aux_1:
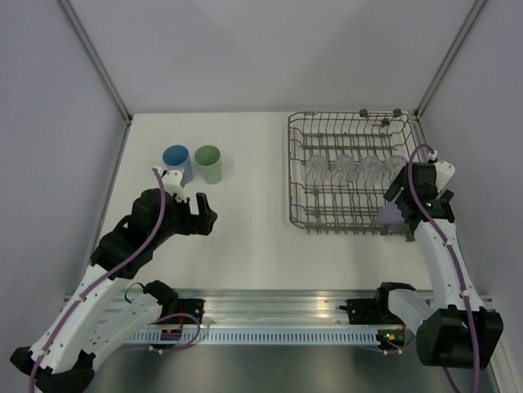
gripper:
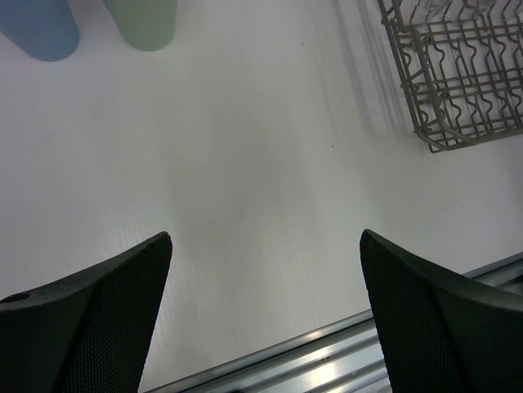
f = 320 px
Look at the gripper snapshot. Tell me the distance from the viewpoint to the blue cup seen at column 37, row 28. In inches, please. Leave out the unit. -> 11.1
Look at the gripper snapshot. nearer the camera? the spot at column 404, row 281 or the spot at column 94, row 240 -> spot at column 404, row 281
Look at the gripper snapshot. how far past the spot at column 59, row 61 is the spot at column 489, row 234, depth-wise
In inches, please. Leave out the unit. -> 4.1
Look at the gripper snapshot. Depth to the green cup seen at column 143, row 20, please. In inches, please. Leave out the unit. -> 11.9
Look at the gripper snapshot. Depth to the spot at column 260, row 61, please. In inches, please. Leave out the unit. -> 15.4
